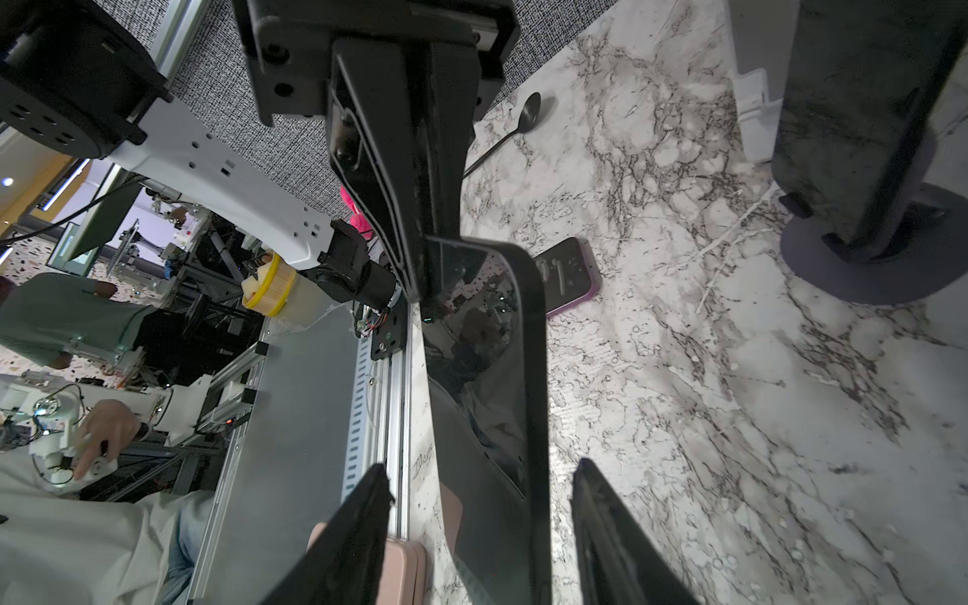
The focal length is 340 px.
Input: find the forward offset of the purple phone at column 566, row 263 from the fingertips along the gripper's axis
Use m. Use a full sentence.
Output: The purple phone at column 566, row 263 lies ahead of the gripper tips, along the gripper axis, by 0.261 m.
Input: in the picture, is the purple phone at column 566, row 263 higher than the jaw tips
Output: Yes.
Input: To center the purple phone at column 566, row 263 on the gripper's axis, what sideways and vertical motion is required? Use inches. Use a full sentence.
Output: To center the purple phone at column 566, row 263 on the tool axis, the gripper moves 4.0 in to the right and 1.8 in down.
